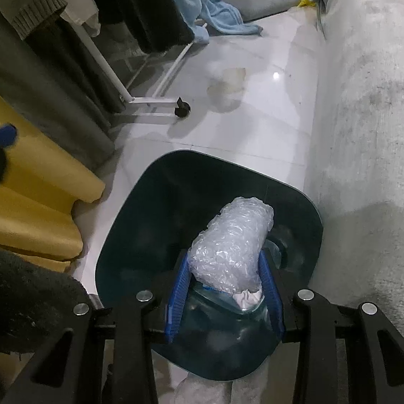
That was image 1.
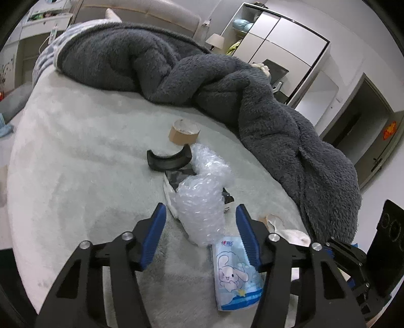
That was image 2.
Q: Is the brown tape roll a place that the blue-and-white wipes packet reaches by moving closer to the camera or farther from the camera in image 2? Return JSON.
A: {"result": "farther"}
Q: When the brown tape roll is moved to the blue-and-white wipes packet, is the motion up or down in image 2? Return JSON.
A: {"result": "down"}
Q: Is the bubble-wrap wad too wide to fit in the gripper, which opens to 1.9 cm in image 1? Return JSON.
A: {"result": true}
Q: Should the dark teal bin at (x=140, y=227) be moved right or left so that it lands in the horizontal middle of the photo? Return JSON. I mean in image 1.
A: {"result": "right"}
